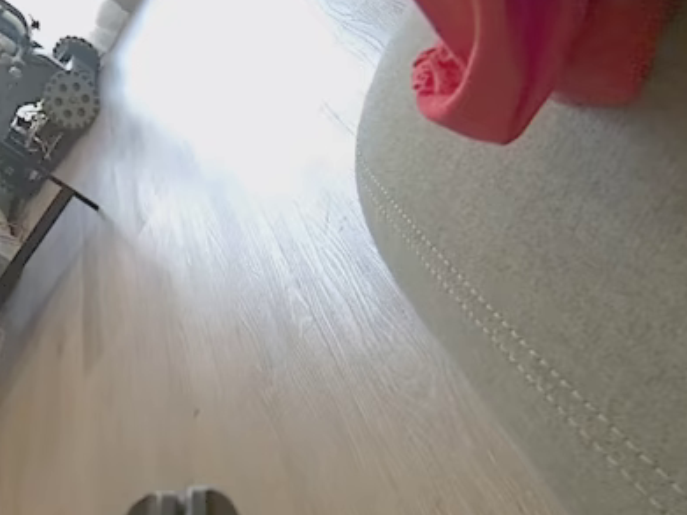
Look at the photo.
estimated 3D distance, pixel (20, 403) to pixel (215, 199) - 0.80 m
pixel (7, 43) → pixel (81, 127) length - 0.41 m
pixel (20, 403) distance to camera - 2.00 m
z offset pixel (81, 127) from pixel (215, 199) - 1.47 m
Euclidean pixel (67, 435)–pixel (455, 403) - 1.04 m
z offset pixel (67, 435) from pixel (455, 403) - 0.80 m
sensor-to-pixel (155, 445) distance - 1.28 m
